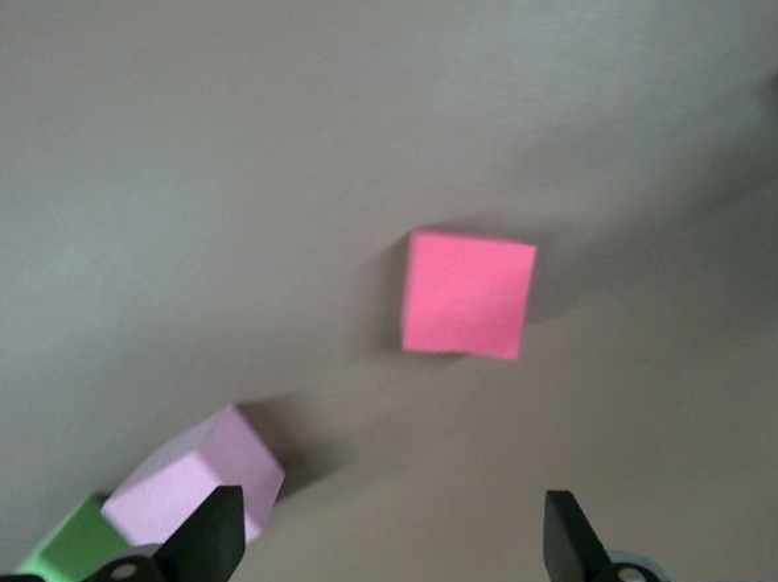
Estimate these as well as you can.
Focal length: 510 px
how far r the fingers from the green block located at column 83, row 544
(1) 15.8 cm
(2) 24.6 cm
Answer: 2
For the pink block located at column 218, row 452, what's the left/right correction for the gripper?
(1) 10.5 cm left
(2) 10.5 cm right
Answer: 1
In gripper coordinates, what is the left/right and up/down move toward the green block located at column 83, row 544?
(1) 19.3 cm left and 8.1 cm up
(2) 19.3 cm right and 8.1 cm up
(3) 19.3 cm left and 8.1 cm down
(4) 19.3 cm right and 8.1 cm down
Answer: 3
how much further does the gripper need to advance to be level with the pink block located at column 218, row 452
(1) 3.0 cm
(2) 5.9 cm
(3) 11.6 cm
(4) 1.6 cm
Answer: 3
